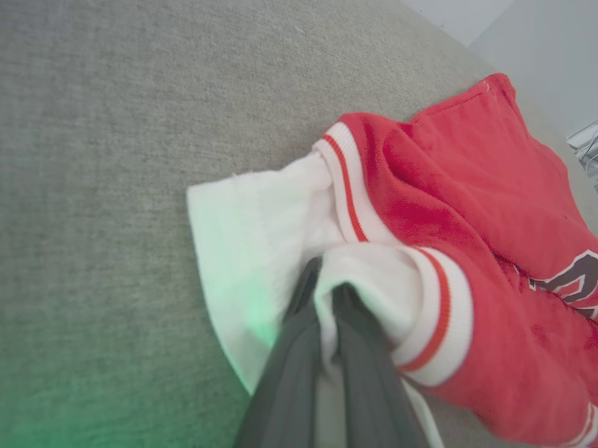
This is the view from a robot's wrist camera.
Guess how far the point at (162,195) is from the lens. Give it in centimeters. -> 8.6
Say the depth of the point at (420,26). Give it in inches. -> 9.3
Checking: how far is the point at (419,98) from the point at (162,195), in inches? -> 6.4
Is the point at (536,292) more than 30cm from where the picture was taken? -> No.
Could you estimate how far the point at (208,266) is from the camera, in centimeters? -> 8.1
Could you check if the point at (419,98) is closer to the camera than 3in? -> No.
